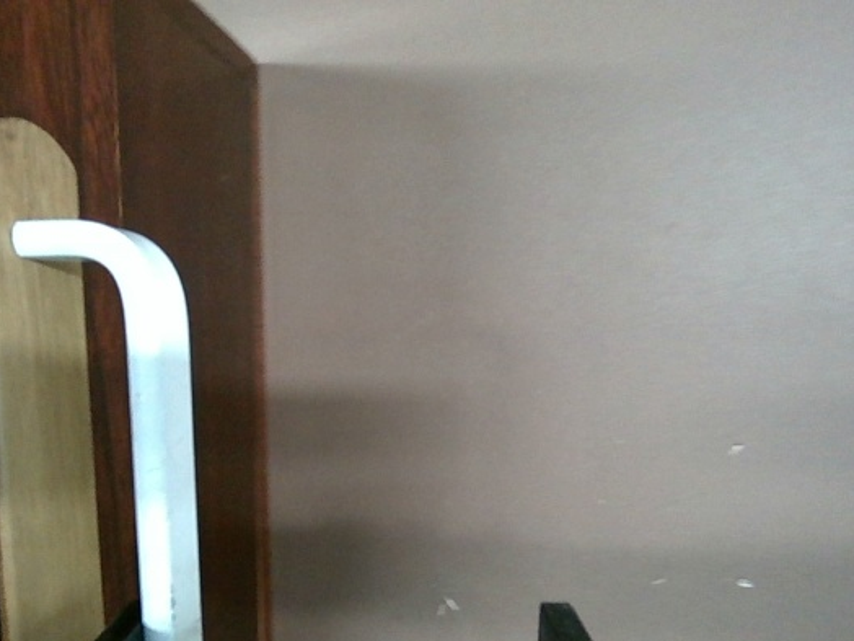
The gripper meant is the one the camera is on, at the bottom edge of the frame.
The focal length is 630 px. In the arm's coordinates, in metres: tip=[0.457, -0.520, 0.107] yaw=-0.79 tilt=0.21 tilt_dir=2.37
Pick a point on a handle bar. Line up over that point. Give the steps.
Handle bar: pixel (167, 491)
Where the gripper would land: (426, 514)
Error right in the picture ≈ -0.027 m
Error up in the picture ≈ 0.047 m
Picture right, in the arm's axes = (cos(yaw), sin(yaw)) = (cos(-0.79), sin(-0.79)) = (0.704, -0.710)
Picture up, in the arm's axes = (-sin(yaw), cos(yaw)) = (0.710, 0.704)
Move = error right × picture right + error up × picture up = -0.027 × (0.704, -0.710) + 0.047 × (0.710, 0.704) = (0.014, 0.052) m
Target = tip + move = (0.457, -0.520) + (0.014, 0.052) = (0.471, -0.468) m
Distance to move = √(0.014² + 0.052²) = 0.054 m
Lined up already (within 0.02 m)? 0.054 ≥ 0.02, so no
